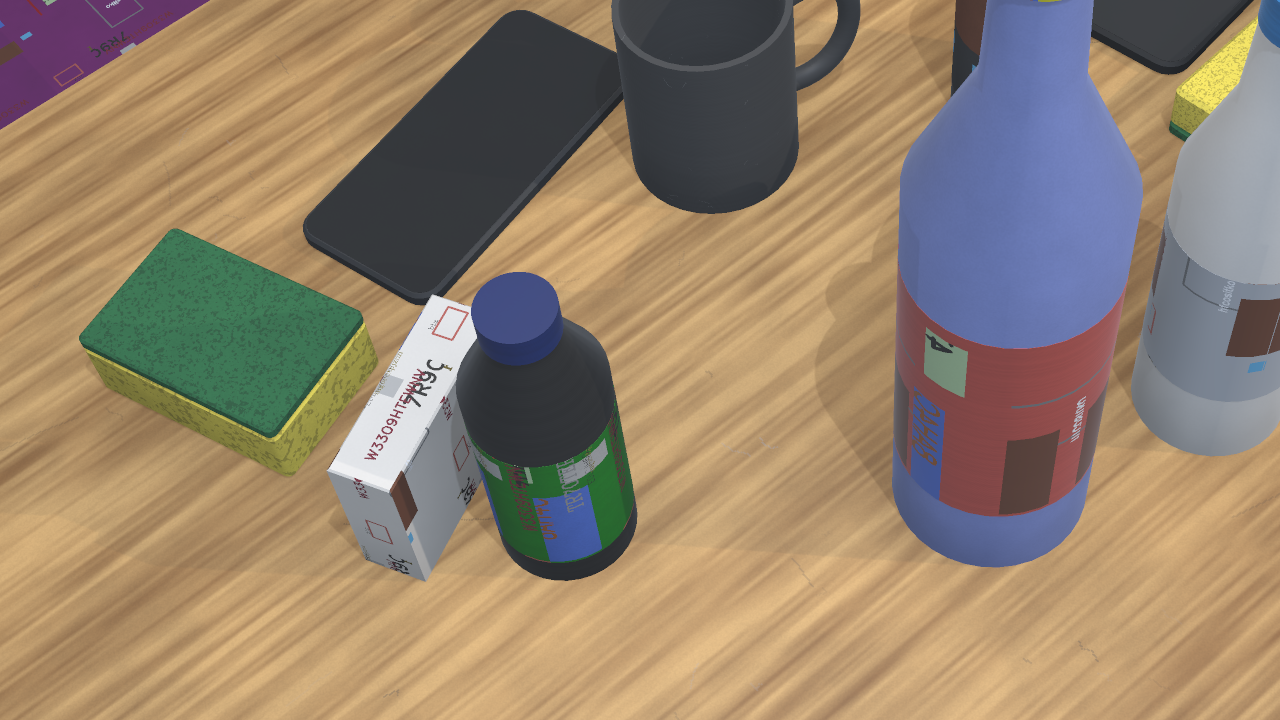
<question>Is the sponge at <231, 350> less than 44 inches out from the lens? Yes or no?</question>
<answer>Yes.</answer>
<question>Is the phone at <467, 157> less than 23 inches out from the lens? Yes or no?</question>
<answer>No.</answer>
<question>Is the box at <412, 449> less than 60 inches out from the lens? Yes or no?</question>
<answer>Yes.</answer>
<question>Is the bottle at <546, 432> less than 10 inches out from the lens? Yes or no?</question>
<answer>No.</answer>
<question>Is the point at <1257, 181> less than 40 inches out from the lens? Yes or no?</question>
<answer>Yes.</answer>
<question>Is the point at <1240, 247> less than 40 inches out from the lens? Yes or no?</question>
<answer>Yes.</answer>
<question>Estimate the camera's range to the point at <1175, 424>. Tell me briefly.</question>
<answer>It's 30.0 inches away.</answer>
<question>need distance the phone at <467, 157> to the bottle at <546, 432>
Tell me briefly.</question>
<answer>Around 9.3 inches, point to point.</answer>
